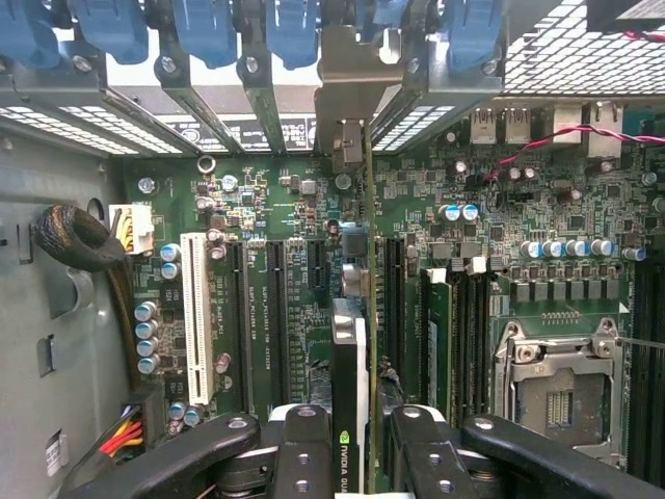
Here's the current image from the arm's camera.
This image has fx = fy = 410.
(1) Work out how far the blue clips @ x=291, y=27 is from the camera's viewpoint. Use cm. Leave out the unit.
Solution: 9.0
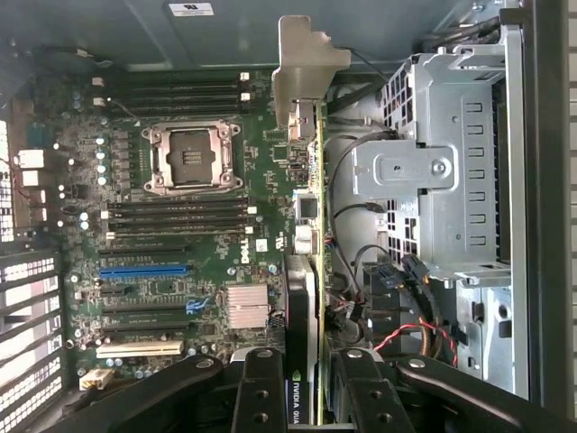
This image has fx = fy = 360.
(2) Work out how far the point at x=351, y=79 is from the camera's viewpoint. Use cm. Leave out the unit.
Solution: 38.7
